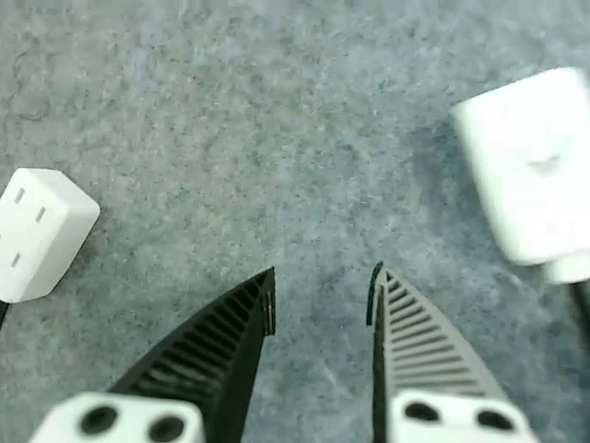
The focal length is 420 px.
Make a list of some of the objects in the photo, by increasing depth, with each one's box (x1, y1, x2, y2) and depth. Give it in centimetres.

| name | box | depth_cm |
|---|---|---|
| white plastic adapter | [30, 392, 206, 443] | 7.4 |
| white plastic adapter | [387, 389, 539, 443] | 7.7 |
| white plastic adapter | [453, 67, 590, 283] | 11.1 |
| white plastic adapter | [0, 168, 100, 303] | 14.7 |

